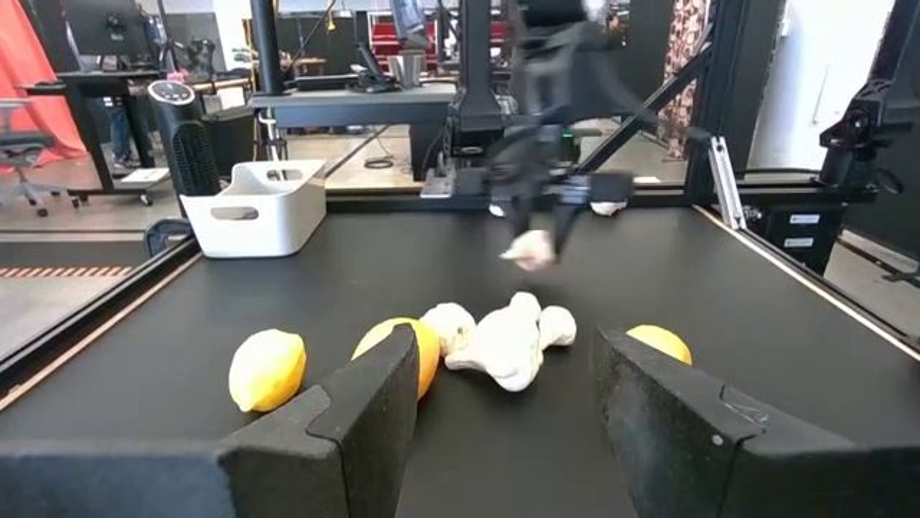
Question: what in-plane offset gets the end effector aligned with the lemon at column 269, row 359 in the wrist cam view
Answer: Left 14.8 cm; down 11.9 cm.

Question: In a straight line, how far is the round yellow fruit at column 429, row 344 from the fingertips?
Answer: Approximately 24.0 cm.

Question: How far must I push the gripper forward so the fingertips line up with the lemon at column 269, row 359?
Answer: Approximately 18.8 cm.

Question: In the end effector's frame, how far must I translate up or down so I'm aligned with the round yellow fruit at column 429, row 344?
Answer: Down 11.7 cm.

